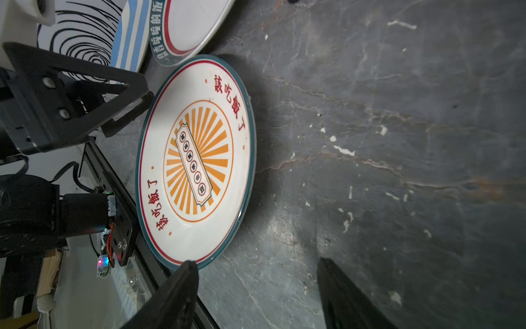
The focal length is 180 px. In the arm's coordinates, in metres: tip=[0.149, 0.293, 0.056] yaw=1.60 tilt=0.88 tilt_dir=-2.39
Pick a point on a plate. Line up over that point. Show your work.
Plate: pixel (196, 153)
Going straight down, the gripper lands at: (295, 247)
Offset right in the picture ≈ -0.112 m
Offset up in the picture ≈ 0.076 m
Picture right, in the arm's axes = (cos(yaw), sin(yaw)) = (cos(1.60), sin(1.60)) = (-0.029, 1.000)
Picture up, in the arm's axes = (-sin(yaw), cos(yaw)) = (-1.000, -0.029)
Move = offset right × picture right + offset up × picture up = -0.112 × (-0.029, 1.000) + 0.076 × (-1.000, -0.029) = (-0.073, -0.114) m
Goal = tip + move = (0.149, 0.293) + (-0.073, -0.114) = (0.076, 0.179) m
Length of the move = √((-0.073)² + (-0.114)²) = 0.135 m
Lined up already (within 0.02 m)? 0.135 ≥ 0.02, so no
